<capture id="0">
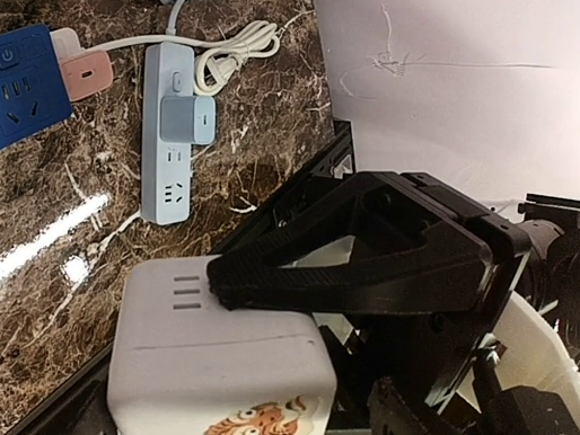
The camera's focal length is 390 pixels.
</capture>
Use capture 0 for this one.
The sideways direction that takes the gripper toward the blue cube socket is left.
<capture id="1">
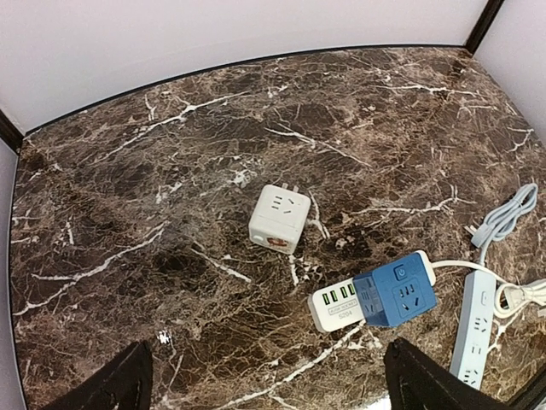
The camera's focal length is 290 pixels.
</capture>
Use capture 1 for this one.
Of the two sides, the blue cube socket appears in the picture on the right.
